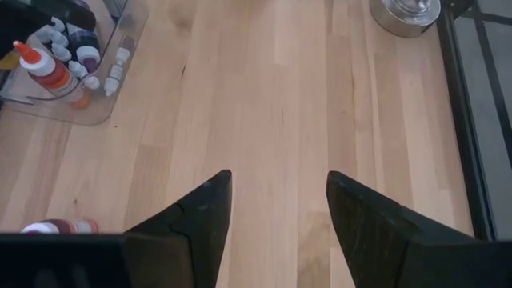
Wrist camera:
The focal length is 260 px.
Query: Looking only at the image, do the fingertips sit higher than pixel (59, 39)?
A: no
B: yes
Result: A
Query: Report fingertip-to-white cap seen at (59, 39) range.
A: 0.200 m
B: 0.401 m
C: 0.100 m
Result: B
